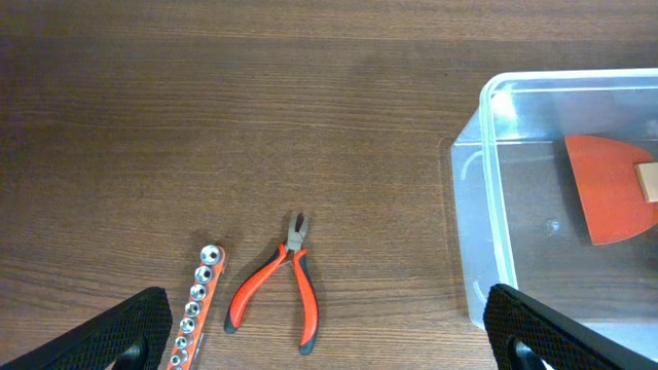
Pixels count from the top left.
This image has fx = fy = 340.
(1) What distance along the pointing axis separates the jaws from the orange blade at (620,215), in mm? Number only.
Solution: 173
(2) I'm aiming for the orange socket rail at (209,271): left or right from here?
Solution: left
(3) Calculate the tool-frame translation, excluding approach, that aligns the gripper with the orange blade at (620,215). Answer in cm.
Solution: 24.9 to the right, 7.5 down
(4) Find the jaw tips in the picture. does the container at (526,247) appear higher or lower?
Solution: higher
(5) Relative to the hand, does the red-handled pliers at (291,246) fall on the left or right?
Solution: left
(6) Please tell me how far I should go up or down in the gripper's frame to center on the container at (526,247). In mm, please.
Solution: 103 down
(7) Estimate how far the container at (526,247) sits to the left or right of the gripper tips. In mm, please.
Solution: 172 to the right
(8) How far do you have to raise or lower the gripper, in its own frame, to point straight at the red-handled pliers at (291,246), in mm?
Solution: 98 down
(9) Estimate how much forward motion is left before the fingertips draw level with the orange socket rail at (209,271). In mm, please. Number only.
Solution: 141
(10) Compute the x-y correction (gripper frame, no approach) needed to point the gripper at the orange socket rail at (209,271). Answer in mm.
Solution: 98 to the left, 110 down
